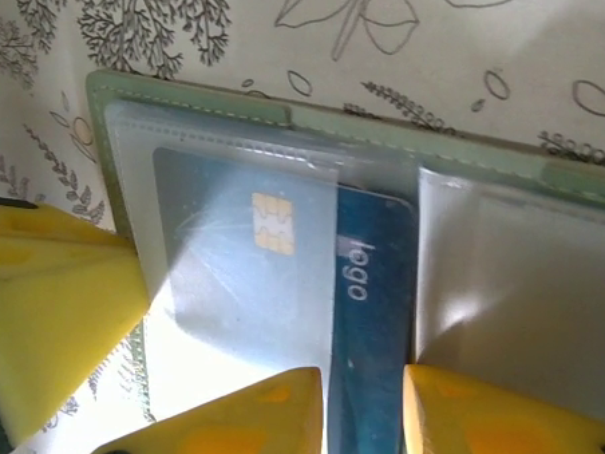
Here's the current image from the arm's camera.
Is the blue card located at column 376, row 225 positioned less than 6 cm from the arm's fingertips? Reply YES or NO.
YES.
